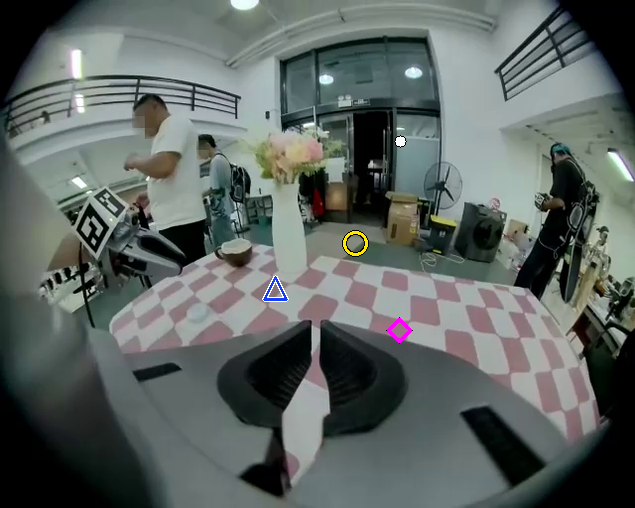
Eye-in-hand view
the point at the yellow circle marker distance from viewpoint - 244 cm
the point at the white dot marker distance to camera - 229 cm
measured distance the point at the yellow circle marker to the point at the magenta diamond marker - 226 cm
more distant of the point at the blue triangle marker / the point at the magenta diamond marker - the point at the blue triangle marker
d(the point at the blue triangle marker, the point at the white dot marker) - 333 cm
